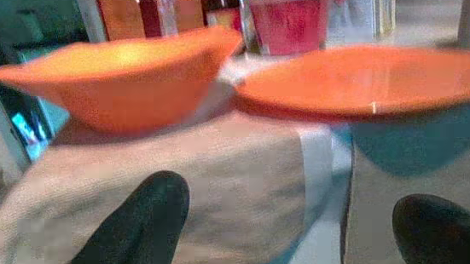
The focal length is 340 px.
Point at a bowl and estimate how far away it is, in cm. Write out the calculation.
Location: (290, 20)
Endpoints: (255, 25), (326, 20)
Apparent size = sqrt((326 - 255)^2 + (25 - 20)^2) = 71 px
True size: about 11.0 cm
Distance = focal length * true size / apparent size = 340 * 11.0 / 71 = 52.7 cm
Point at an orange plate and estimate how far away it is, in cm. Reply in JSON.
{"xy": [132, 86], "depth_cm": 21.8}
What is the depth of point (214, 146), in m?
0.246
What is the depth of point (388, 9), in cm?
61.0
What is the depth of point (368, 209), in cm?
30.1
